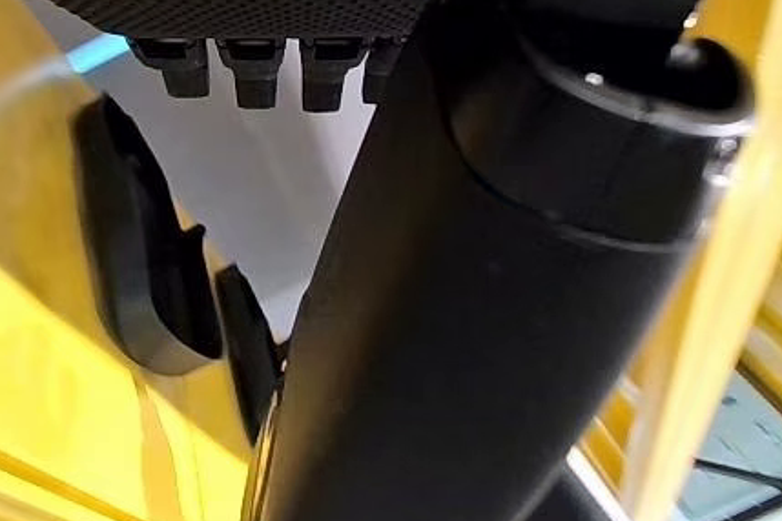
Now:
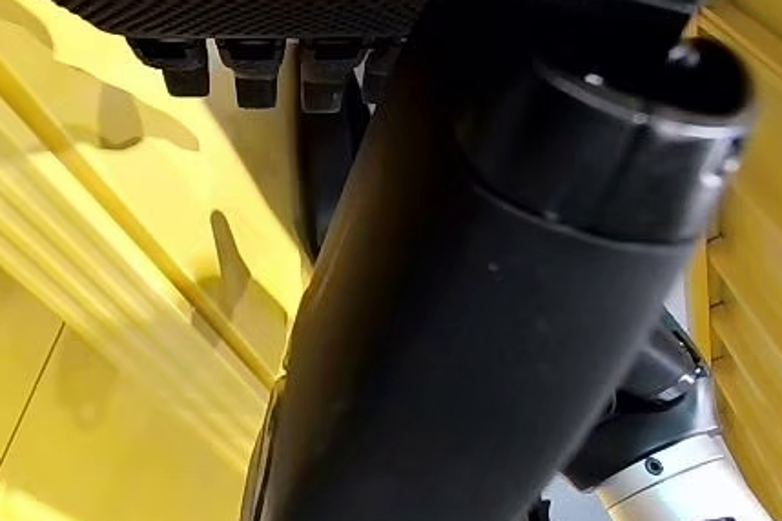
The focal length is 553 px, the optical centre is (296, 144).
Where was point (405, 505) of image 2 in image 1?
on the gripper
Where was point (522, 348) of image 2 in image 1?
on the gripper
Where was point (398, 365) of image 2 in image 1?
on the gripper
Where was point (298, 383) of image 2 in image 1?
on the gripper
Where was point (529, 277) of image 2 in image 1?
on the gripper
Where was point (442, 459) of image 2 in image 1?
on the gripper
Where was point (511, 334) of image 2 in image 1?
on the gripper
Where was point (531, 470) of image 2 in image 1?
on the gripper
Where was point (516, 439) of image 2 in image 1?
on the gripper
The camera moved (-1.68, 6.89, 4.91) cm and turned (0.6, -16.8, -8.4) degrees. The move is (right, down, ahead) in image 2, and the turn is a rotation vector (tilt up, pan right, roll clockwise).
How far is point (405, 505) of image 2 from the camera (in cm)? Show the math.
Same point in image 1: it moves with the camera, so can't triangulate
Estimated depth ≈ 8.0 cm
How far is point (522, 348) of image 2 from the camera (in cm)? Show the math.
Same point in image 1: it moves with the camera, so can't triangulate
Estimated depth ≈ 6.2 cm
